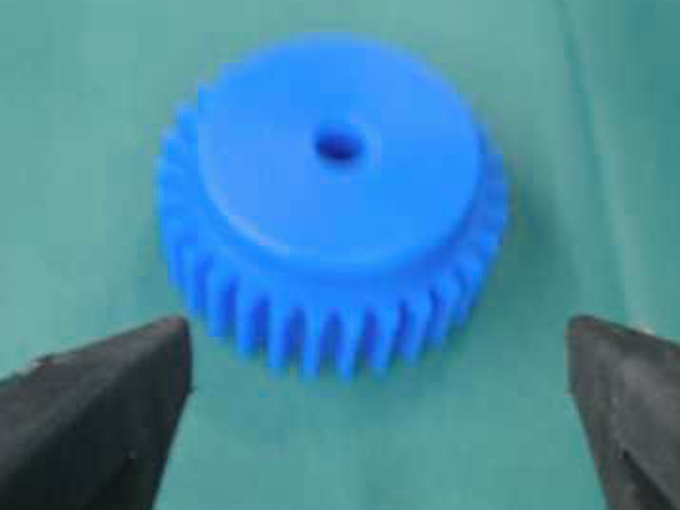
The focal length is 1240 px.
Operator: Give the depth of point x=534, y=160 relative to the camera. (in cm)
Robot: Around 35.9 centimetres.
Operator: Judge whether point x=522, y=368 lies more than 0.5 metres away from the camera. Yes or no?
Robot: No.
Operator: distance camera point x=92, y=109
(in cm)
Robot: Around 35.9 centimetres.
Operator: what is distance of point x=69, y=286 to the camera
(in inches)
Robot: Around 12.9 inches.
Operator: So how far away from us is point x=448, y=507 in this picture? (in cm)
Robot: Around 30.1 centimetres.
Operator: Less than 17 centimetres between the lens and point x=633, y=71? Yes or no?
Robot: No.
